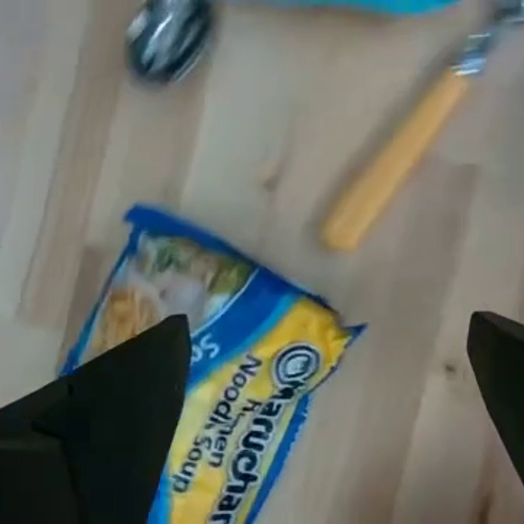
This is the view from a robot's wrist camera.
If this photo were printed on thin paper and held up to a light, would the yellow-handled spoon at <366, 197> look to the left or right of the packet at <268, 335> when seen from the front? right
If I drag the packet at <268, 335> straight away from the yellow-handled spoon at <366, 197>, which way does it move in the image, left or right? left
